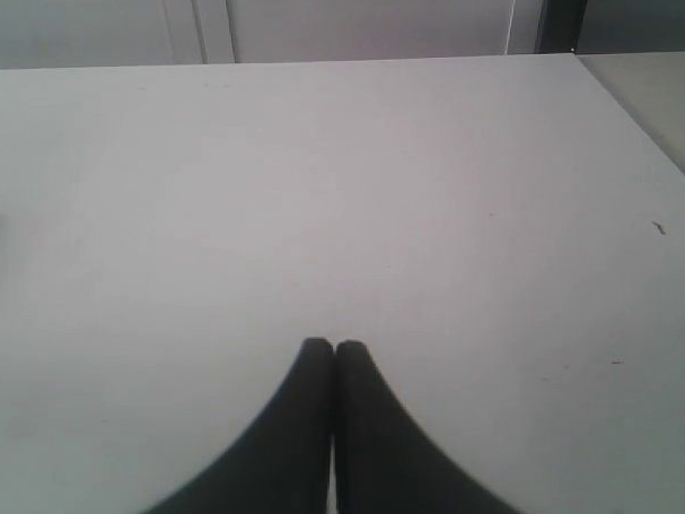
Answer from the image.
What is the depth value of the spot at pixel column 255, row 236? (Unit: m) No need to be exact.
0.35 m
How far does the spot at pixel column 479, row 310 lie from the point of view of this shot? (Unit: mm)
291 mm
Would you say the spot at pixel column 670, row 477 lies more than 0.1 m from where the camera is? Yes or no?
yes
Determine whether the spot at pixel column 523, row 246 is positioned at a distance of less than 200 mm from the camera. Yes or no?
no
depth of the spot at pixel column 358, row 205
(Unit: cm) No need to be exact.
37 cm
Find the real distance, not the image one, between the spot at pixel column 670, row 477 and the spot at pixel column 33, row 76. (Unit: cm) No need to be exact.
65 cm
